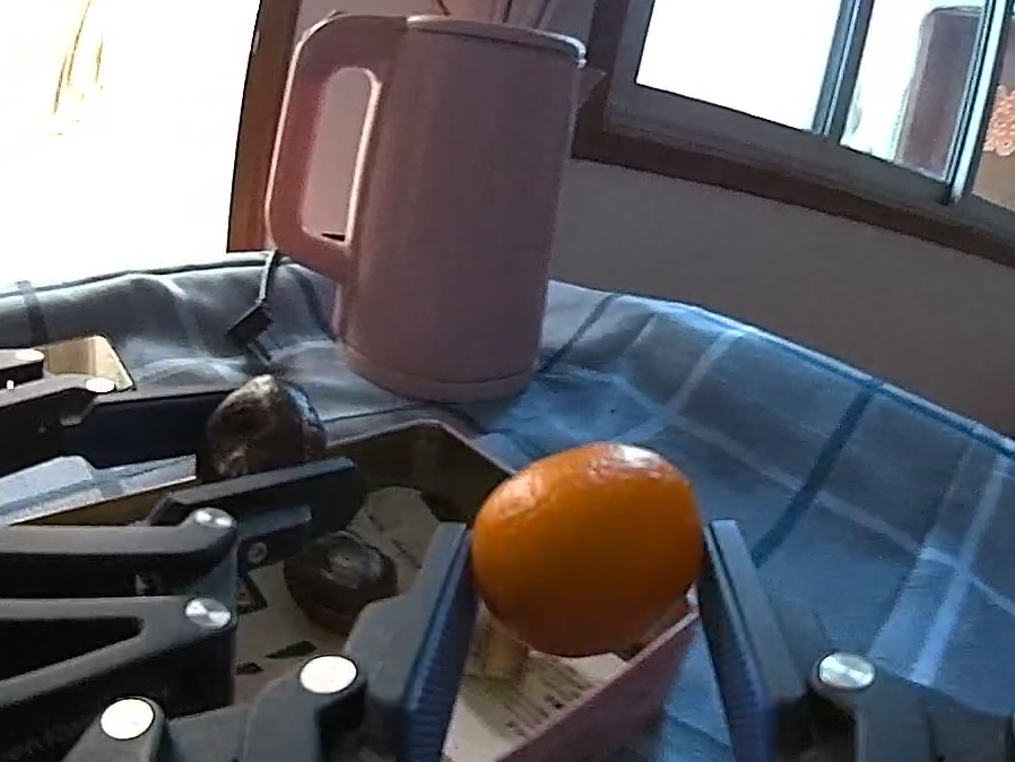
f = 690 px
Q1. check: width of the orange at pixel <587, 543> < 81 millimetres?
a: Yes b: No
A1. a: Yes

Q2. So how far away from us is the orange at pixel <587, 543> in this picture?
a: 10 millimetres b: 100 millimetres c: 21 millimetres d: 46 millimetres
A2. b: 100 millimetres

